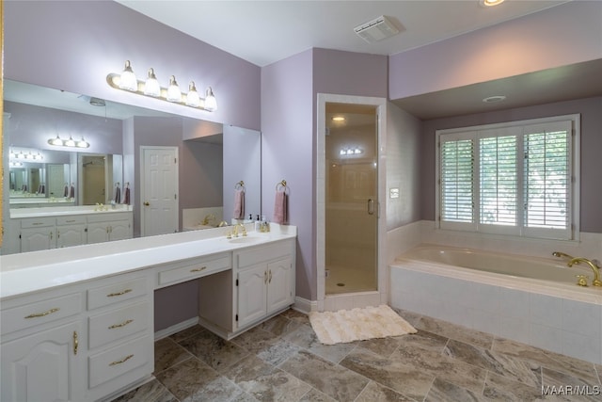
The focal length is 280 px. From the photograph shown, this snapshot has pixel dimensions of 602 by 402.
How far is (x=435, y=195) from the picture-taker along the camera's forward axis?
12.9 feet

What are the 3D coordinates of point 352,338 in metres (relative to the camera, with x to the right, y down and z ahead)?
(0.44, 1.18, 2.38)

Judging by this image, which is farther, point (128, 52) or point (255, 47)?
point (255, 47)

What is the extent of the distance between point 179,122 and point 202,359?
1.95 meters

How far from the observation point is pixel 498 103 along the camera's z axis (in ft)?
10.1

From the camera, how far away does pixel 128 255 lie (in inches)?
80.7

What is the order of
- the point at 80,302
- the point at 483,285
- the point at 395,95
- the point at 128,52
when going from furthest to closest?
the point at 395,95 > the point at 483,285 > the point at 128,52 > the point at 80,302

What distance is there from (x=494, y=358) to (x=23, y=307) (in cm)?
299

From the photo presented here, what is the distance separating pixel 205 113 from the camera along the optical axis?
2623 mm

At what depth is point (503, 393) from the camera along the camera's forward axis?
5.79 ft

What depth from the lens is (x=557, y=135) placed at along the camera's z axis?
120 inches

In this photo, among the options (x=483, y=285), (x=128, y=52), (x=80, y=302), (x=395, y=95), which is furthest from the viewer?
(x=395, y=95)

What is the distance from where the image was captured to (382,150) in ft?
9.83

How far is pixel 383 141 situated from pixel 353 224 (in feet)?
3.74

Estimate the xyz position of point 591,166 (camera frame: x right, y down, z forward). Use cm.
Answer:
(302, -36, 289)

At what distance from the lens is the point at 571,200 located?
9.85 feet

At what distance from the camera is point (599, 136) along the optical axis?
285cm

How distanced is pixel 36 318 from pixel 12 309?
4.3 inches

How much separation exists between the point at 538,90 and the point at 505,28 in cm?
79

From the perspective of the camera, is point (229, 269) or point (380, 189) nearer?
point (229, 269)

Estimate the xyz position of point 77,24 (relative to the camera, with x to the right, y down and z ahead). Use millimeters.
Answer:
(-1492, -1175, 1859)

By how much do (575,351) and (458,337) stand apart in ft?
2.55
